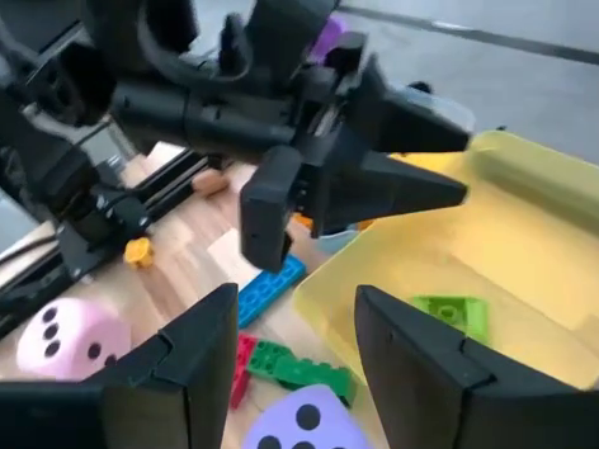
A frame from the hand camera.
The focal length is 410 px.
[request] In the camera image, which side of the gripper is the pink die on: left or right?
[reply] left
[request] In the photo, is the blue block at [268, 286] right or left of the pink die?
[reply] right
[request] Is the straight-line separation between the green block at [268, 350] and the gripper's fingertips at most 67 cm?
[reply] Yes.
[request] moving the gripper 30 cm forward: do the fingertips end up past the pink die?
[reply] Yes.
